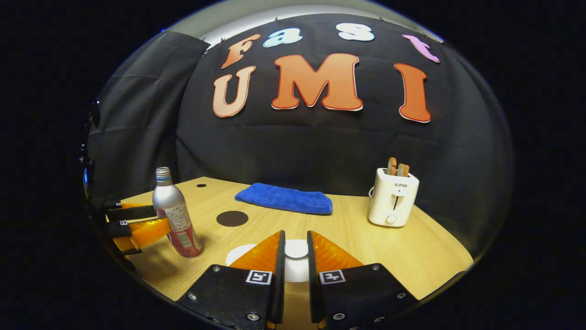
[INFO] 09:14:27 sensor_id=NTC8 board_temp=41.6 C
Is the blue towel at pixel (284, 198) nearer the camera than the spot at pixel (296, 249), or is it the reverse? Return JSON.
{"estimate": "spot at pixel (296, 249)"}

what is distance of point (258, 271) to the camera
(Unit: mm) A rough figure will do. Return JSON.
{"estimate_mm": 70}

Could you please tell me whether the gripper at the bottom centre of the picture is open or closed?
The gripper is open, with a gap between its two fingers.

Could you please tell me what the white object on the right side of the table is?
A toaster with bread in it.

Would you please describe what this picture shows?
A fisheye view shows a gripper with orange fingers over a wooden table holding a bottle, a folded blue cloth and a white toaster, with colourful letters spelling "Fast UMI" on a black curtain behind.

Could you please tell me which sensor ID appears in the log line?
The sensor ID in the log line is NTC8.

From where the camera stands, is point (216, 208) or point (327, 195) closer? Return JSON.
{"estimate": "point (216, 208)"}

